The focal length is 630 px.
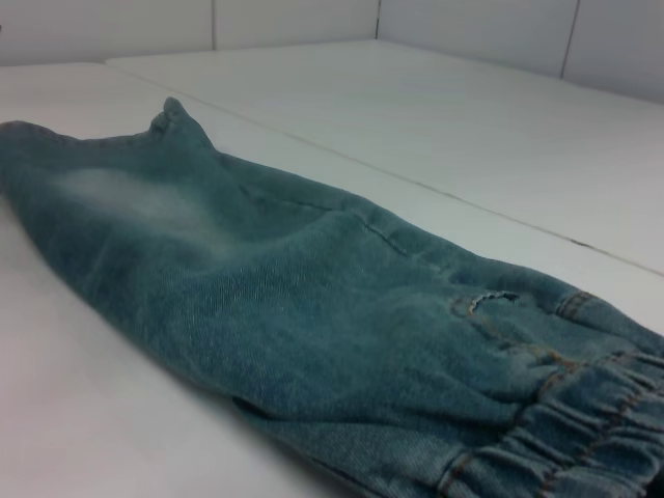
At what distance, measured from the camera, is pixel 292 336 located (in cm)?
28.2

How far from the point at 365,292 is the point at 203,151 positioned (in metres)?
0.23

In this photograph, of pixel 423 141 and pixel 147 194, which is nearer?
pixel 147 194

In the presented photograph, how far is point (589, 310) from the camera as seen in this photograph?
0.29 meters

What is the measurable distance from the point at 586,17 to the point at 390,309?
86.4cm

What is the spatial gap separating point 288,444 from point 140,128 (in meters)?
0.45

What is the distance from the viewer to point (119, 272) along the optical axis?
1.061 feet

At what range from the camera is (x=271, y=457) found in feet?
0.80

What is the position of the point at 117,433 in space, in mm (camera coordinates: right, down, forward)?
(-86, 71, 247)

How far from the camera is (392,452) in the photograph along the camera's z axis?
0.733 ft

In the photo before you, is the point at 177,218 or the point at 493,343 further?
the point at 177,218

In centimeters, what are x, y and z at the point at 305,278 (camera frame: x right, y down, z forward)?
(-1.7, 1.5, 32.8)

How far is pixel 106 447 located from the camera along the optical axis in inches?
9.43

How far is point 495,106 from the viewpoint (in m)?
0.84

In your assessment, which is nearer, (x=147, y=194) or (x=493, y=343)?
(x=493, y=343)

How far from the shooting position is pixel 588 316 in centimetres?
28.5

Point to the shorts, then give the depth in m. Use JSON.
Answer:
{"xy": [310, 311], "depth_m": 0.306}

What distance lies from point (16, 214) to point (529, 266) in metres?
0.33
